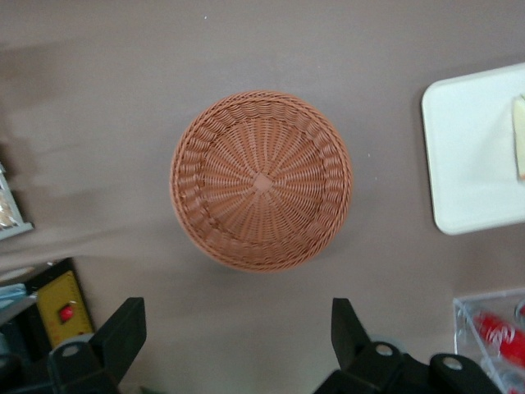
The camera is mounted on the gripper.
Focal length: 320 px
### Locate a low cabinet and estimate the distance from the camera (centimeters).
Not in the image

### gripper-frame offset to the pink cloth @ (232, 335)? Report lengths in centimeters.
Not in this picture

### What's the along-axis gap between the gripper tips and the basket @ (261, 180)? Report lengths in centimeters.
39.5 cm

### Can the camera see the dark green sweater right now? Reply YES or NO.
NO

